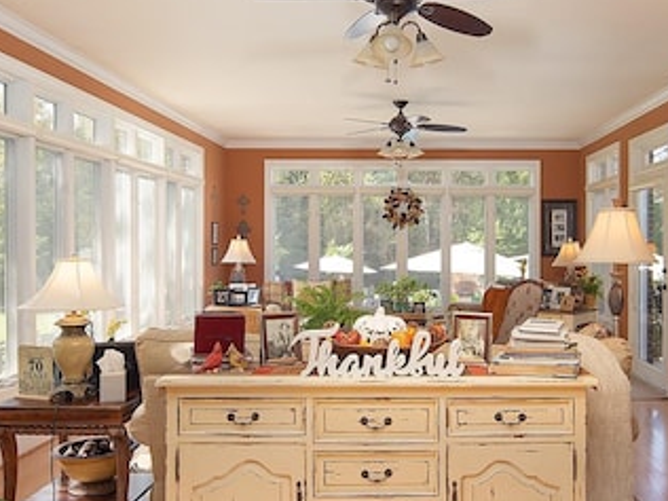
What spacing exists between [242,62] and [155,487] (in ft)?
12.4

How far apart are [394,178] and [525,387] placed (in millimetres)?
8169

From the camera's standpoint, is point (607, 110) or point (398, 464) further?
point (607, 110)

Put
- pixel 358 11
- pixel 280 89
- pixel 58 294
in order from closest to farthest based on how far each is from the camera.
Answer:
pixel 58 294, pixel 358 11, pixel 280 89

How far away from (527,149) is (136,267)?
542cm

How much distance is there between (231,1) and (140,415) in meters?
2.51

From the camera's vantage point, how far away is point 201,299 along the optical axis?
10.2 meters

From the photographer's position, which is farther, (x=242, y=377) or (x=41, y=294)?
(x=41, y=294)

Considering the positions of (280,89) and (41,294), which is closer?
(41,294)

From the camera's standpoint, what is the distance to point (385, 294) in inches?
311

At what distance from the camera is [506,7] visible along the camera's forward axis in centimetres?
481

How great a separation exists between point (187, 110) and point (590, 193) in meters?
5.00

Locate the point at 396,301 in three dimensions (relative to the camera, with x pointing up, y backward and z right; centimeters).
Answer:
(-53, -813, 65)

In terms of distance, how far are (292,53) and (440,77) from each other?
1.45 meters

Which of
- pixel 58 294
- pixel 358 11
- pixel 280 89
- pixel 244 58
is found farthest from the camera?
pixel 280 89

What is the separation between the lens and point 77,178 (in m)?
6.88

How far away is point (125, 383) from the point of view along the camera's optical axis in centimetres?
401

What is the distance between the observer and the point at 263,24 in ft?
17.6

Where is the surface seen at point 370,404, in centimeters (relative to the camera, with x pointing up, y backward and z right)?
(-57, -292, 14)

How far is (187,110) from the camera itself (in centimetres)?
889

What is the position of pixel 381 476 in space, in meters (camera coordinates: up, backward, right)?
(-0.84, -2.90, 0.18)

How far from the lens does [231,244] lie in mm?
10404

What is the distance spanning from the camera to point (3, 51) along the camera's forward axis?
5.50 meters
